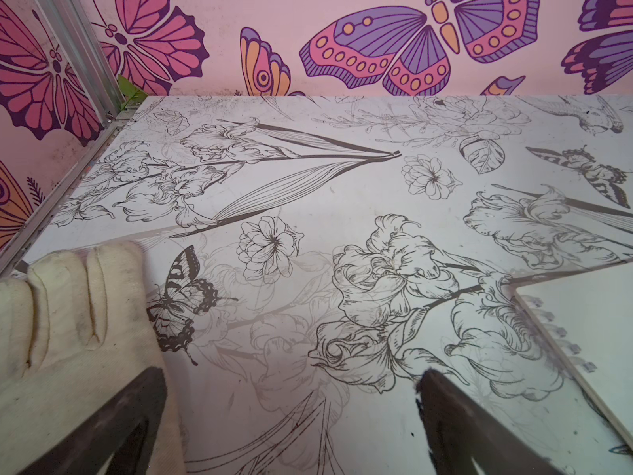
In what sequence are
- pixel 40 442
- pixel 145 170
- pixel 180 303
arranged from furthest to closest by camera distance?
pixel 145 170
pixel 180 303
pixel 40 442

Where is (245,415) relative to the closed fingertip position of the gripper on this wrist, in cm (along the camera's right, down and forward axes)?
(-3.1, 4.3, 5.0)

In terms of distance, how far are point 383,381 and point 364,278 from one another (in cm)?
6.5

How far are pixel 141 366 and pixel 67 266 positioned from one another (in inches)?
3.82

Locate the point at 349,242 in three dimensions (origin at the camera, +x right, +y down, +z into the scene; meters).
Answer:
(0.026, 0.004, 0.220)

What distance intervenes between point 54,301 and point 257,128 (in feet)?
0.82

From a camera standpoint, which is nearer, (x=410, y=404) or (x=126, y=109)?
(x=410, y=404)

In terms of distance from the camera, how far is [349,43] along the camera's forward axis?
0.36 m

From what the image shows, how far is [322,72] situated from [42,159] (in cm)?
37.7

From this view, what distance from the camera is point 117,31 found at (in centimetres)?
33.5

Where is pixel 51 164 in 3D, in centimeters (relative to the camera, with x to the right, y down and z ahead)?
(-33.2, -8.6, 30.3)

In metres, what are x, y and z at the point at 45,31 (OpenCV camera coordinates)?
(-0.332, -0.237, 0.293)

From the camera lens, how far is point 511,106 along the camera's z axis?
1.226ft

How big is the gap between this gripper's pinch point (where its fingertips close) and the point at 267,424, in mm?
69

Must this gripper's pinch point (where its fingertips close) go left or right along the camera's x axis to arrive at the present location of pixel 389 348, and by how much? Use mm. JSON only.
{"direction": "right", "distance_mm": 54}

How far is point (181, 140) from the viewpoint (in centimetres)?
30.0

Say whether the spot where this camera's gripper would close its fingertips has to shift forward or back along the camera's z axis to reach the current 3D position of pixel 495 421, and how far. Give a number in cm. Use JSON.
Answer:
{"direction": "back", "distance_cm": 1.9}

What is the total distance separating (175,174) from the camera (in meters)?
0.26

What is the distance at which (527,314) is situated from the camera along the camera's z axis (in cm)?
19.3

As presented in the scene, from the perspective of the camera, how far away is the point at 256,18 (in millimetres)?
336

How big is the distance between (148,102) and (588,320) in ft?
1.64

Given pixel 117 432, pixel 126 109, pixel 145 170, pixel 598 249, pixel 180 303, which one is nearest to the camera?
pixel 117 432

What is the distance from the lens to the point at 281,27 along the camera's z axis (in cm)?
34.5

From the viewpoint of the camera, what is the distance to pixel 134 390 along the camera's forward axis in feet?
0.23

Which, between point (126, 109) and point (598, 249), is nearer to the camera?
point (598, 249)

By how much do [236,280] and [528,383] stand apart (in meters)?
0.19

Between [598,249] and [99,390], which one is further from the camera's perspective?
[598,249]
